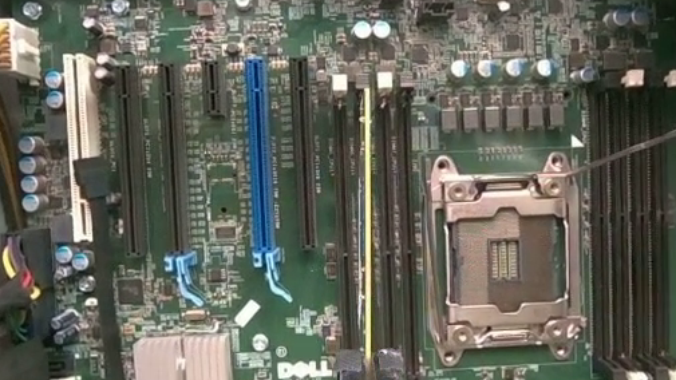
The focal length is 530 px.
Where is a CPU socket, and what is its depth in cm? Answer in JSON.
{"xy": [502, 249], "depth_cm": 25.7}
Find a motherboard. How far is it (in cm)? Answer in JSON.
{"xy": [342, 145], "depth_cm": 25.3}
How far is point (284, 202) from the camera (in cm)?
25.6
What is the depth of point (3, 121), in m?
0.236
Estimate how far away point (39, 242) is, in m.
0.242
